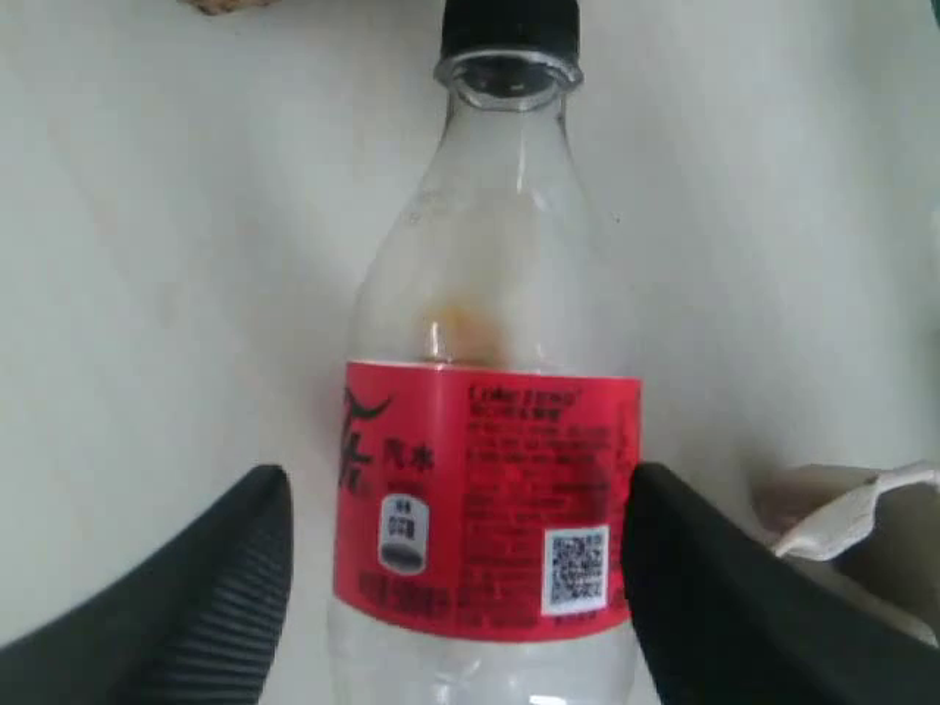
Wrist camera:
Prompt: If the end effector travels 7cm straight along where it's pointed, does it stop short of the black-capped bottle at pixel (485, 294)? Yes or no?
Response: no

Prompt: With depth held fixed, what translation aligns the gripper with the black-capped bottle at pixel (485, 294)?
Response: 0.4cm to the right, 2.9cm up

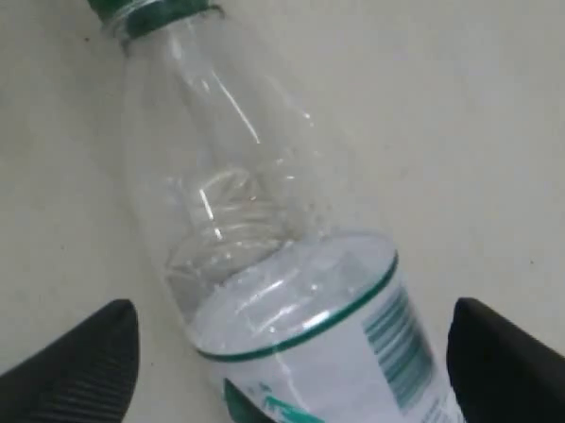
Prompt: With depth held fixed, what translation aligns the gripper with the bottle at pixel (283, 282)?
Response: 0.4cm to the left, 1.4cm up

